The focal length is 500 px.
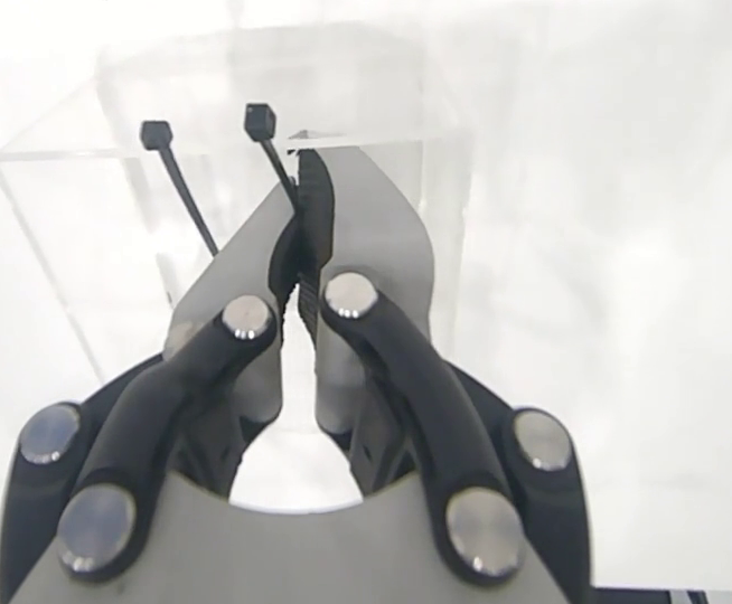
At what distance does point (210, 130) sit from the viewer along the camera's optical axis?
12.6 cm

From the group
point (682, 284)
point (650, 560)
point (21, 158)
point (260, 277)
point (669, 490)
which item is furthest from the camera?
point (650, 560)

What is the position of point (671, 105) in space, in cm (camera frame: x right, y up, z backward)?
(7.5, 4.9, -12.0)

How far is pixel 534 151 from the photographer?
130 millimetres

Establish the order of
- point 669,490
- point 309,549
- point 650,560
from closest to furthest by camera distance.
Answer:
point 309,549 < point 669,490 < point 650,560

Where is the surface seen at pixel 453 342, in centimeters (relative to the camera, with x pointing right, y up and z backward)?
(3.0, -1.1, -18.8)

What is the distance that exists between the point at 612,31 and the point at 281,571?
0.12 metres

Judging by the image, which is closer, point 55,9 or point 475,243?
point 55,9

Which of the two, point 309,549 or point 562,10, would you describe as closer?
point 309,549

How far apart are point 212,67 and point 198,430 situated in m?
0.08

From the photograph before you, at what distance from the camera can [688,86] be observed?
0.381ft

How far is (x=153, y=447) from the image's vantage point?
2.84 inches

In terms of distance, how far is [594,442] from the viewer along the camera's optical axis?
0.750ft

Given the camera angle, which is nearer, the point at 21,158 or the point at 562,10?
the point at 562,10

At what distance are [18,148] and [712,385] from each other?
0.799ft

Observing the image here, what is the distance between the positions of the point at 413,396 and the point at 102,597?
4.3cm

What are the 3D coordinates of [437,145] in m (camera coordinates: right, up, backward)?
(0.019, 0.043, -0.129)

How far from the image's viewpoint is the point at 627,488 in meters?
0.25

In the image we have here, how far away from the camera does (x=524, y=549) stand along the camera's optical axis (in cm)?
6.8

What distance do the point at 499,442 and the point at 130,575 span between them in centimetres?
5.0

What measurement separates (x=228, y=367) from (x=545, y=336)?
0.13m

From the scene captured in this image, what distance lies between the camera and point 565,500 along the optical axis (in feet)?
0.25

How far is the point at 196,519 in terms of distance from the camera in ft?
0.23
